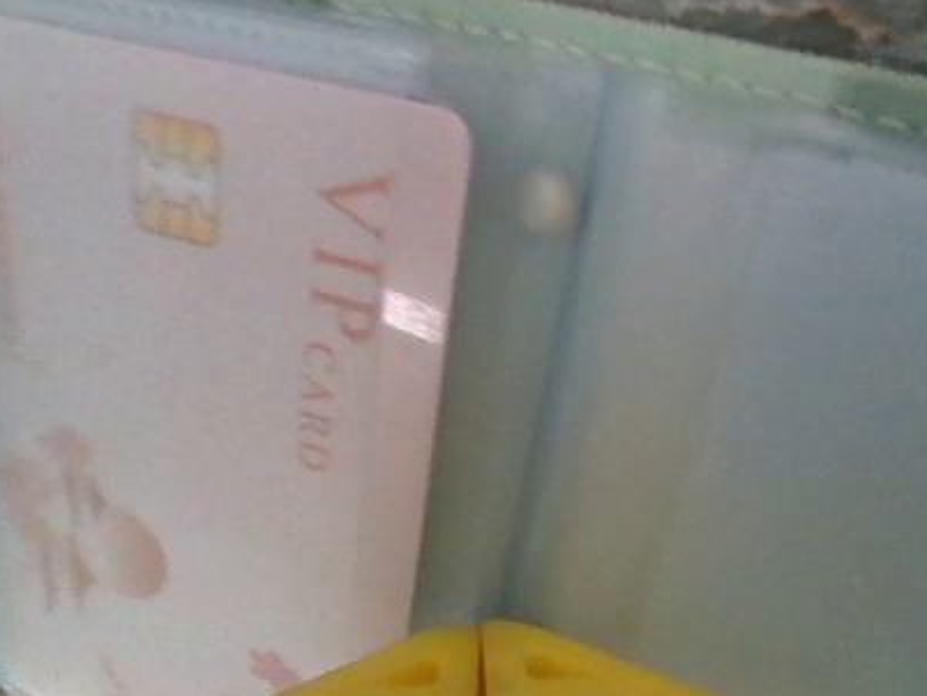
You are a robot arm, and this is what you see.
Input: If the robot picked up the wallet and carried it over to the card holder at x=824, y=427, would it move up or down in the image?
Output: down
Input: Taking the pale pink credit card as the starting point, is the card holder at x=824, y=427 up or down in the frame?
Output: down
Input: If the robot picked up the card holder at x=824, y=427, would it need to carry it left or right to reach the wallet?
Output: left
Input: In the photo, do the fingertips sit to the right or to the left of the pale pink credit card?
Output: right
Input: If the gripper moves 4 centimeters forward, will its fingertips undershoot the pale pink credit card? Write 1 for yes and 0 for no.
Output: 0
